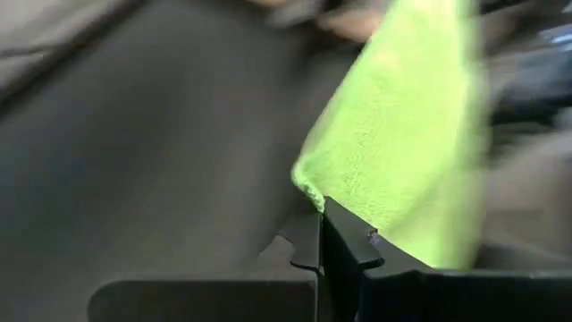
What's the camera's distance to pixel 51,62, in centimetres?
46.6 cm

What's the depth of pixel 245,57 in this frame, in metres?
0.579 m

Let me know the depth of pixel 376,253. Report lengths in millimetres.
64 mm

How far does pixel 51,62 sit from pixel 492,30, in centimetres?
83.1 cm

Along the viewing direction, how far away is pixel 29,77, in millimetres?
442 mm

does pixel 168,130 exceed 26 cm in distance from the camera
yes

